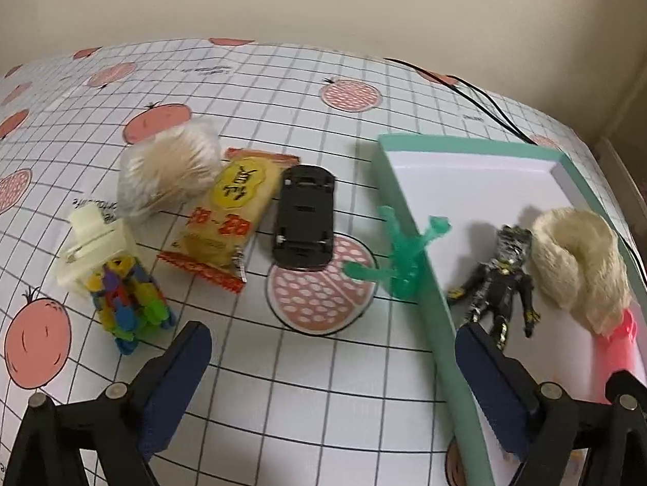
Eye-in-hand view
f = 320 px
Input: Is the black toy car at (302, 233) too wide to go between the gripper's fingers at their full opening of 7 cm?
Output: no
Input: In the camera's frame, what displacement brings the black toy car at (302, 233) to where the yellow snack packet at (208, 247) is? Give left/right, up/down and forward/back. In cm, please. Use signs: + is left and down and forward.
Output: [5.2, 0.8, -0.6]
